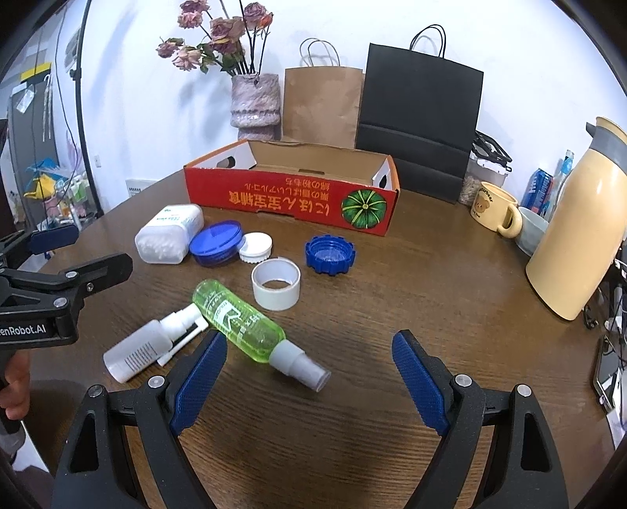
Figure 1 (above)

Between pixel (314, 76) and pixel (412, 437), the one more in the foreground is pixel (412, 437).
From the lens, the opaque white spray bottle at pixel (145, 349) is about 14 cm away.
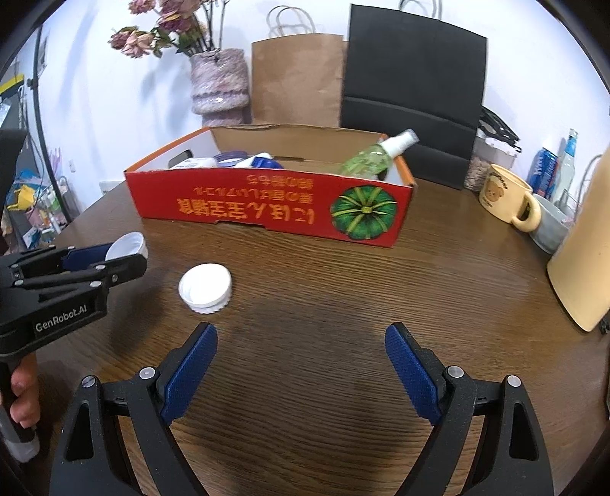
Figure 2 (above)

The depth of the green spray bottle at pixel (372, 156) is 24 cm.
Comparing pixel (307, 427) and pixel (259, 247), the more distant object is pixel (259, 247).
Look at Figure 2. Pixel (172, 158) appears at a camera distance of 29 cm.
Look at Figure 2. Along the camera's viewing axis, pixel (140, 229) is 24 cm out.
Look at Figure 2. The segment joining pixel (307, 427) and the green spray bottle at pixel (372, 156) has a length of 26 cm.
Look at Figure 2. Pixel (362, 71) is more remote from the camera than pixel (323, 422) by 18 cm.
